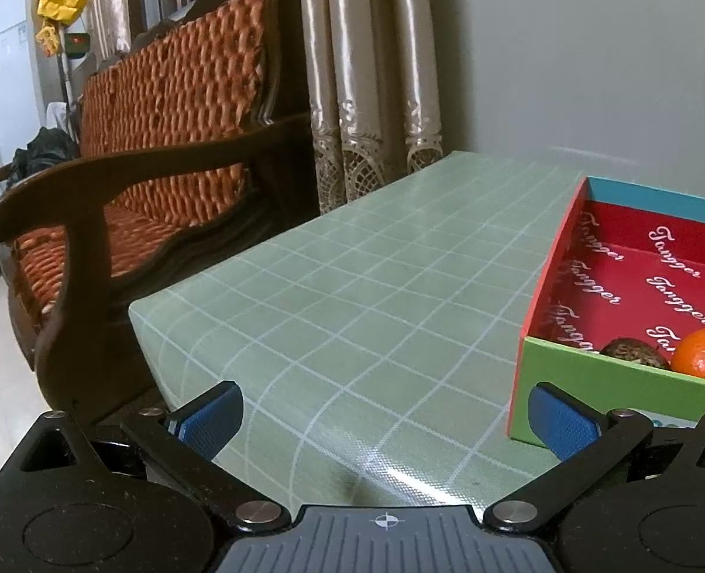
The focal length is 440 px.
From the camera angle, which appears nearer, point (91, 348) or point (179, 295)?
point (179, 295)

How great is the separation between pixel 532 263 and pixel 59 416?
1.044 feet

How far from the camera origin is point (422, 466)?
17.3cm

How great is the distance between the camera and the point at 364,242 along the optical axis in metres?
0.382

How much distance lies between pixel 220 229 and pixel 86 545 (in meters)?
0.744

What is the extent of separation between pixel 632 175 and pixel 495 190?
25.4 centimetres

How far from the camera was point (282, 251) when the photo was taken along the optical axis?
0.381 metres

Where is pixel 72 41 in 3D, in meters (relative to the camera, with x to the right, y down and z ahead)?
(-1.472, -1.238, 1.648)

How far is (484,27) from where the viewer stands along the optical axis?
0.589 meters

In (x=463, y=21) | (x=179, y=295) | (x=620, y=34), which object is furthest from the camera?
(x=463, y=21)

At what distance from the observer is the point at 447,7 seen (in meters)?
0.611

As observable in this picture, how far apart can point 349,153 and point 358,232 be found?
1.015ft

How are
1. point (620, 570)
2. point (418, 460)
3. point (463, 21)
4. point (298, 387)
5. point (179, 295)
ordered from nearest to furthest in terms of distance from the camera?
point (620, 570) < point (418, 460) < point (298, 387) < point (179, 295) < point (463, 21)

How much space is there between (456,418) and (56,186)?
0.533 meters

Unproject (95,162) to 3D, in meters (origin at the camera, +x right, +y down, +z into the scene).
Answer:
(-0.340, -0.159, 0.486)

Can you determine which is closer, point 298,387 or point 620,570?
point 620,570

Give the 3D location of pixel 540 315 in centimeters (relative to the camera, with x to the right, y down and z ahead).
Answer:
(8.5, 1.4, 18.7)

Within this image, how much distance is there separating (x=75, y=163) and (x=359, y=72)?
0.431m

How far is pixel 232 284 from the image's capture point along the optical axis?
1.106 feet

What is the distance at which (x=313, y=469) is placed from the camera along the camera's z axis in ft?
0.648

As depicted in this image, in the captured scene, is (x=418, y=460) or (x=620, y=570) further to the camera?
(x=418, y=460)

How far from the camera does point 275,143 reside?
0.715m

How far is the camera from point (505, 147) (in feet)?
2.170
